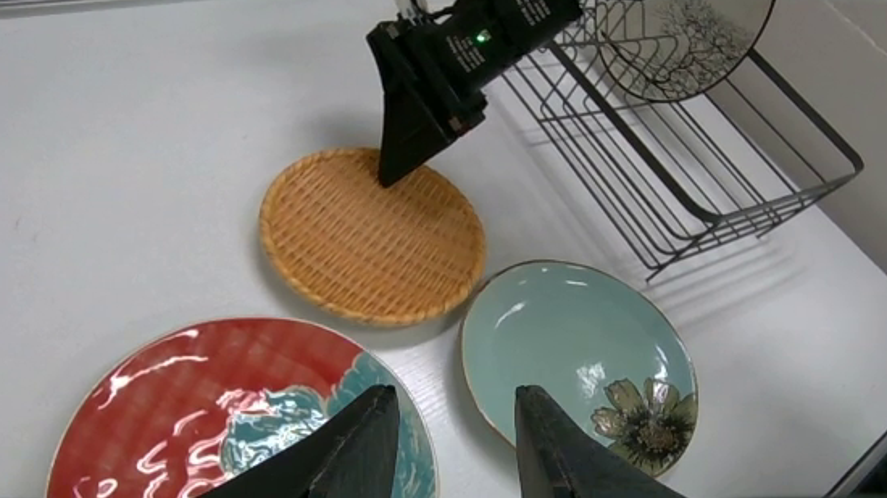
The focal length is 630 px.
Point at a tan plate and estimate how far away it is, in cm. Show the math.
Location: (384, 257)
Edges: (264, 201), (480, 273)
Size in pixels = √((480 − 264)² + (273 − 201)²) = 228 px
Actual size ≈ 17.4 cm
Depth = focal length × actual size / size in pixels = 630 × 17.4 / 228 = 48.1 cm
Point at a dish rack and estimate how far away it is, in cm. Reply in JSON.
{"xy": [700, 173], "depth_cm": 71.3}
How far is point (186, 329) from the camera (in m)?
0.400
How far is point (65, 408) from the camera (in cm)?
37.5
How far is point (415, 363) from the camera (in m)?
0.465
